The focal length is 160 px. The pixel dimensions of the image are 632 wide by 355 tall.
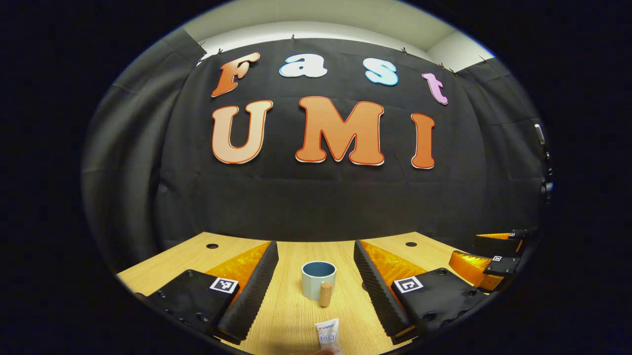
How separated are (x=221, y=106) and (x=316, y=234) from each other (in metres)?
0.81

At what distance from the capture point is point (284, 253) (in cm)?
51.9

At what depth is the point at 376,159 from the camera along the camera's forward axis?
629 millimetres

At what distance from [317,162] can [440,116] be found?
78.0 centimetres

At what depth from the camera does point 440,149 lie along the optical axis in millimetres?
633

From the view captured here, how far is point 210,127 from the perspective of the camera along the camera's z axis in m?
0.58

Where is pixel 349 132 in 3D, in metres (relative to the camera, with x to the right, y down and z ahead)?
(0.142, -0.229, 0.615)

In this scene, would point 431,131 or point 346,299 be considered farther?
point 431,131

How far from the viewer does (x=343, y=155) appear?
620 mm

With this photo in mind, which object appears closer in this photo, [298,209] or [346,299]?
[346,299]

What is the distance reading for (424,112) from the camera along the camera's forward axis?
605 mm

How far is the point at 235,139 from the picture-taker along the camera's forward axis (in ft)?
1.97

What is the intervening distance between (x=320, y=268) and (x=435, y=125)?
2.960 feet

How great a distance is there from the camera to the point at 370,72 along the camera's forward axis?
0.59 meters

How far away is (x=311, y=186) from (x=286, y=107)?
394 millimetres

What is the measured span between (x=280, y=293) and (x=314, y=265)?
123 mm

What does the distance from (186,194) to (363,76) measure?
111.0 centimetres

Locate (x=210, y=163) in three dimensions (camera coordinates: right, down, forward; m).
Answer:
(-0.473, -0.090, 0.597)

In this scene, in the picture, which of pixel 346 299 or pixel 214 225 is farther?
pixel 214 225

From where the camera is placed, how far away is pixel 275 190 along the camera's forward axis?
622 millimetres

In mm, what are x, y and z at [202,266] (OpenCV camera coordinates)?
(-339, 291, 315)
